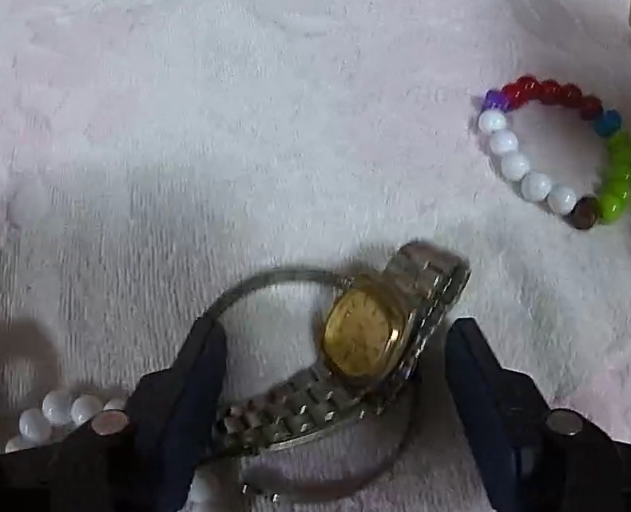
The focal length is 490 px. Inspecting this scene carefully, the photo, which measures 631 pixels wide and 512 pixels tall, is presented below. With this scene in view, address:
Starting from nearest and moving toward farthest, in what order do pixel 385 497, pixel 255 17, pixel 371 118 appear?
pixel 385 497 < pixel 371 118 < pixel 255 17

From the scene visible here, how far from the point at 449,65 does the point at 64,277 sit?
0.154 meters

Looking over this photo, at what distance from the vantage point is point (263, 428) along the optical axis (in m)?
0.117

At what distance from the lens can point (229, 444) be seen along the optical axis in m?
0.115

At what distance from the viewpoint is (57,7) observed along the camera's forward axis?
7.92 inches

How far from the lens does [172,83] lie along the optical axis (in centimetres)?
16.7

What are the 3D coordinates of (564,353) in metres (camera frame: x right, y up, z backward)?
(0.069, -0.029, -0.123)

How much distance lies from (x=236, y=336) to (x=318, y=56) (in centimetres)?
10.7

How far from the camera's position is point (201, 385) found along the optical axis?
10.3 centimetres

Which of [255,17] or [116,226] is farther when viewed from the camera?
[255,17]

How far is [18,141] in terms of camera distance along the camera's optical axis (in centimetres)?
16.0

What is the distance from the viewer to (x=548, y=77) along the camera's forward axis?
0.170 metres

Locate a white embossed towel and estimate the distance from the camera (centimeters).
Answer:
(172,54), 17.5 centimeters

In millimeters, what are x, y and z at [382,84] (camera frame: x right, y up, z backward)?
(24, 60, -165)

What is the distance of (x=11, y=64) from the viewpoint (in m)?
0.182

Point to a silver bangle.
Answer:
(298, 492)

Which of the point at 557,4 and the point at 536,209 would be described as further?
the point at 557,4

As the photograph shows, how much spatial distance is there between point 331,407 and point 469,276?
53 mm

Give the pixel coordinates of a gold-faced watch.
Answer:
(363, 336)

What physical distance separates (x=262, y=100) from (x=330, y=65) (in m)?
0.029
